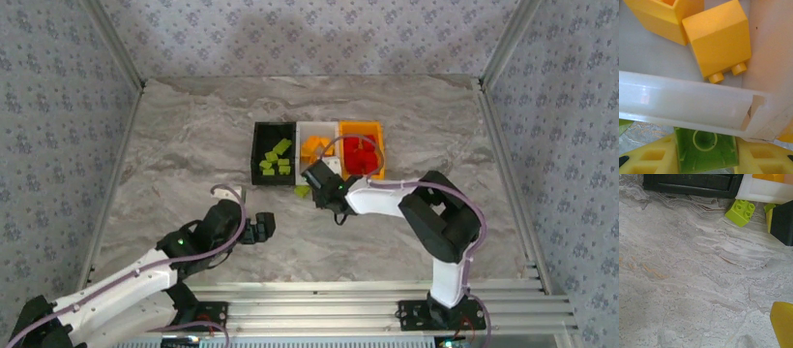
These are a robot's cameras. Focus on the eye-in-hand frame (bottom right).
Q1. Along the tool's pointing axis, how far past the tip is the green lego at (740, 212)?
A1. around 15.4 cm

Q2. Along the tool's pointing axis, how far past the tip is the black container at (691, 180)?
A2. around 13.6 cm

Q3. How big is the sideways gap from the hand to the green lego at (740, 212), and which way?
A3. right: 6.9 cm

